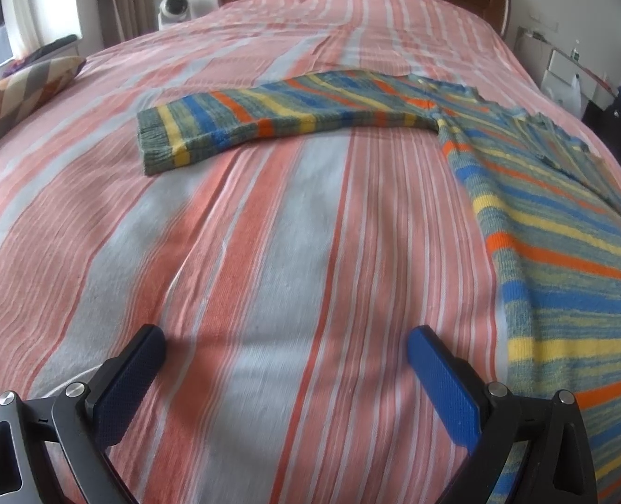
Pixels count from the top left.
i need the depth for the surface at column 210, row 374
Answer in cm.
8.7 centimeters
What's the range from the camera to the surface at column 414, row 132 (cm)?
19.9 centimeters
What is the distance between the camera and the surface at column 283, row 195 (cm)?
14.0 centimeters
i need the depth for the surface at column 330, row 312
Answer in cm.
10.4 centimeters
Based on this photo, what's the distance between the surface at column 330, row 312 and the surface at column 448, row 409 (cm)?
5.5 centimeters
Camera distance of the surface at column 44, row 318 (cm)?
8.2 centimeters
